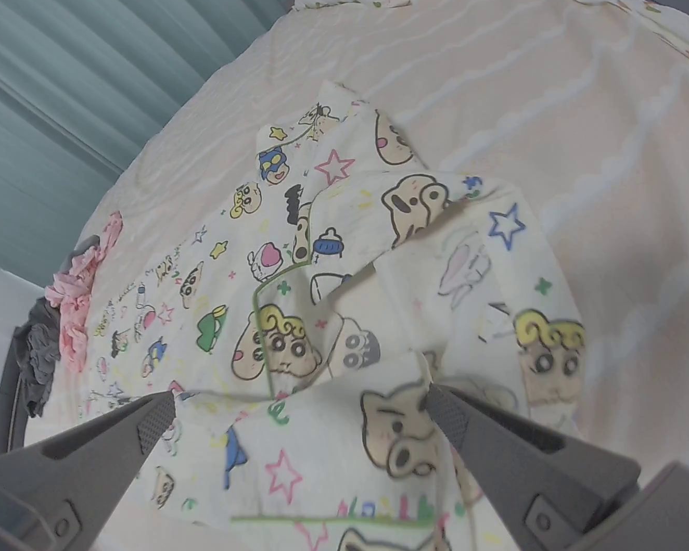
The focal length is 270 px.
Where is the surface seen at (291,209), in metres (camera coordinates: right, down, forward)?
(-0.047, -0.060, 0.237)

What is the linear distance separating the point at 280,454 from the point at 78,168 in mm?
1942

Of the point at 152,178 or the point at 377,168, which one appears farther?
the point at 152,178

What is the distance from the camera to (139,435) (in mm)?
59

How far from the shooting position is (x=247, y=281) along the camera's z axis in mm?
229

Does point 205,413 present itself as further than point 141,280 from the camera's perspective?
No

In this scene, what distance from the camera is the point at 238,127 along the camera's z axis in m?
0.39

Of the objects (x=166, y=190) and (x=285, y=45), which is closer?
(x=166, y=190)

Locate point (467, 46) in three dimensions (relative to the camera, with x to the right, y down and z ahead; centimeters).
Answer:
(15.0, -24.9, 23.4)

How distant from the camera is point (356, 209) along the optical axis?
16.5cm

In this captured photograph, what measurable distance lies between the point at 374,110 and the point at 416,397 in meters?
0.19

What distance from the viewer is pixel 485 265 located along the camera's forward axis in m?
0.14

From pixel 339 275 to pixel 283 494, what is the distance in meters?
0.13

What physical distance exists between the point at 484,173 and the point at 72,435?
23.0 centimetres

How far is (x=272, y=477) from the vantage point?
0.12 metres

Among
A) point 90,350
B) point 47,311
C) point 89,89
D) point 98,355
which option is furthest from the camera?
point 89,89

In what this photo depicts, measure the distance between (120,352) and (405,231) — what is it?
0.38 m

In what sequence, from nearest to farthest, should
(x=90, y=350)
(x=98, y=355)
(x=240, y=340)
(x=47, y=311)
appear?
(x=240, y=340) < (x=98, y=355) < (x=90, y=350) < (x=47, y=311)

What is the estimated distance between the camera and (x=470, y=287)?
0.13 metres

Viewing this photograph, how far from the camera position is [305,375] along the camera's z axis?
0.16 m

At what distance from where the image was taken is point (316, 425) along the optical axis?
12.3 cm

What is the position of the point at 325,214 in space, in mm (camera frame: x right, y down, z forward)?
(-11, -38, 168)

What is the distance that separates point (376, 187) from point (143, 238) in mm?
468
